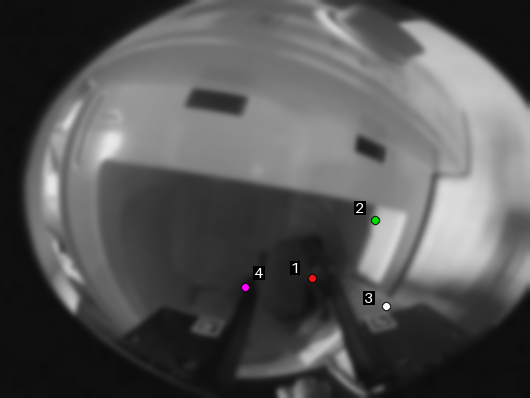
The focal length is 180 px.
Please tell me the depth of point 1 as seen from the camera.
It's 124 millimeters away.
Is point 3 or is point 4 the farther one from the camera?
I think point 4.
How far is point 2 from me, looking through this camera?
The camera is 126 millimeters from point 2.
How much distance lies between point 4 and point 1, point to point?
Around 52 millimeters.
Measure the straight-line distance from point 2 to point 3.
roughly 82 millimeters
